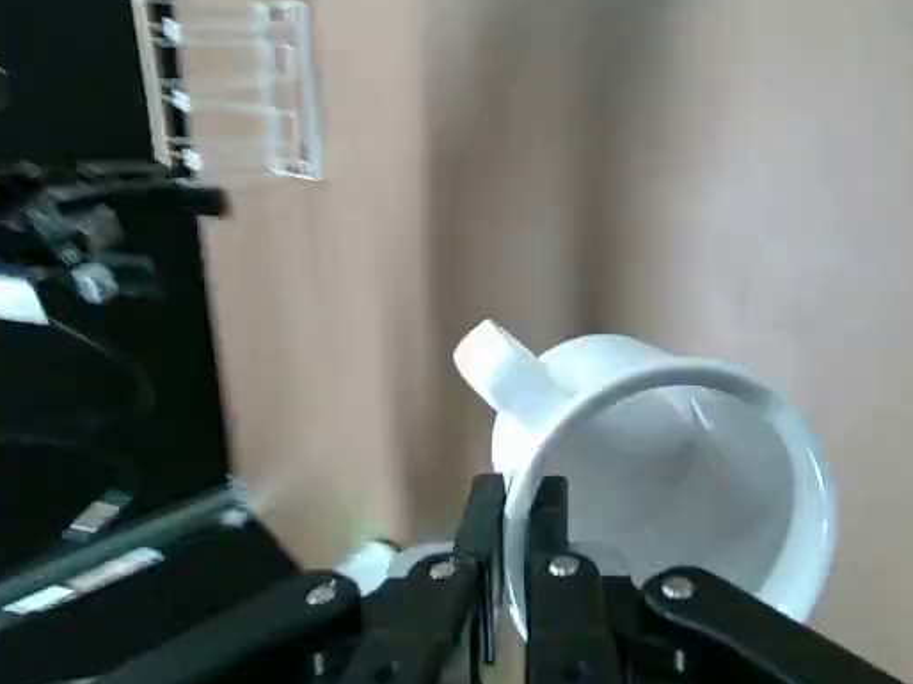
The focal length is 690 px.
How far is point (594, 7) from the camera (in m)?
0.545
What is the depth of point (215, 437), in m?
1.430
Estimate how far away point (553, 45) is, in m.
0.583
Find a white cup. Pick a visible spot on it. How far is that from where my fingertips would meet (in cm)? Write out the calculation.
Where the fingertips would meet: pixel (524, 507), depth ≈ 15.6 cm
White cup: pixel (688, 462), depth ≈ 19.1 cm
Forward = object depth - fingertip depth = 19.1 - 15.6 = 3.5 cm
Right of the fingertips ≈ 4.4 cm
Down from the fingertips ≈ 0.0 cm
Total distance = √(forward² + right² + down²) = √(3.5² + 4.4² + 0.0²) = 5.6 cm
